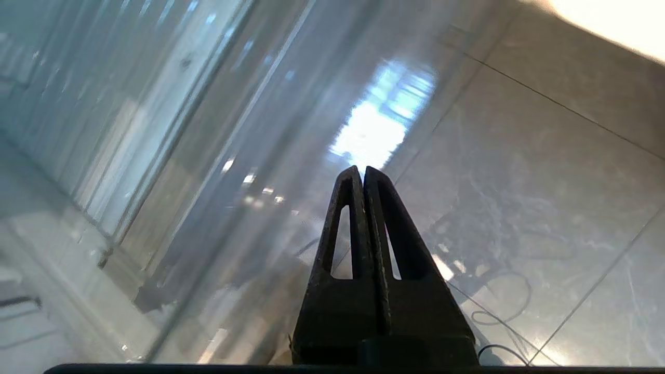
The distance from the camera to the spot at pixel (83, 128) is 358 millimeters.
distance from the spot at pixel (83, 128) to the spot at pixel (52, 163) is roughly 58 millimeters
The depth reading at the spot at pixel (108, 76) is 350 millimeters.
